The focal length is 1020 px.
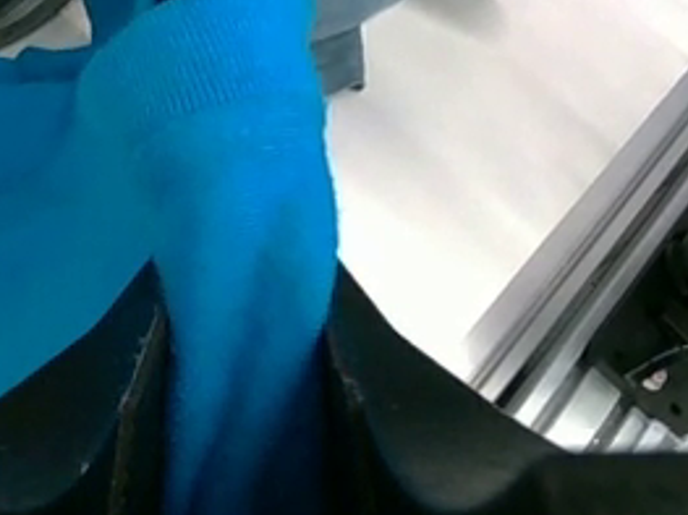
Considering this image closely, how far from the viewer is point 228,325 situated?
0.12 metres

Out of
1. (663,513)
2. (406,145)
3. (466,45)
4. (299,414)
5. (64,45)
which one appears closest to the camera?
(663,513)

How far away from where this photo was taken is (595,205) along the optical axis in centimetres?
62.8

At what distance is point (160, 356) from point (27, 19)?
0.47 m

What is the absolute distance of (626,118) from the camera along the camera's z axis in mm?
666

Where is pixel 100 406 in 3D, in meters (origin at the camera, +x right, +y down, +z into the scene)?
(-0.021, 0.013, 0.089)

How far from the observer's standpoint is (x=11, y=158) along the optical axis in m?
0.47

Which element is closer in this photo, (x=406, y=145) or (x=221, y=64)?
(x=221, y=64)

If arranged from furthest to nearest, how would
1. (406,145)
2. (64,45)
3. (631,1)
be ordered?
(631,1)
(406,145)
(64,45)

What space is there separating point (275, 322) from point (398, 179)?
471mm

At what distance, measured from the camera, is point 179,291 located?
11.9cm

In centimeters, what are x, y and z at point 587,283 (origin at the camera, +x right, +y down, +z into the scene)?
(13.9, 1.4, 60.5)

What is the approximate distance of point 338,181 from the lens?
1.862 ft

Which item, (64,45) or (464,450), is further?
(64,45)

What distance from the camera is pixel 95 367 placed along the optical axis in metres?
0.10

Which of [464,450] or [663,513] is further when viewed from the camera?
[464,450]

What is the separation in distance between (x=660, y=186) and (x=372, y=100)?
19.6 centimetres

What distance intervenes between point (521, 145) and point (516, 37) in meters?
0.08

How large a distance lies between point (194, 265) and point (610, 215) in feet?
1.78

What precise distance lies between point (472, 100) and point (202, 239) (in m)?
0.52

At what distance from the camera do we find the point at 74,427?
0.08 meters

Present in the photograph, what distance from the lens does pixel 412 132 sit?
600mm

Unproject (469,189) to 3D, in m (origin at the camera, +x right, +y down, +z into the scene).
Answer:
(0.072, -0.040, 0.598)
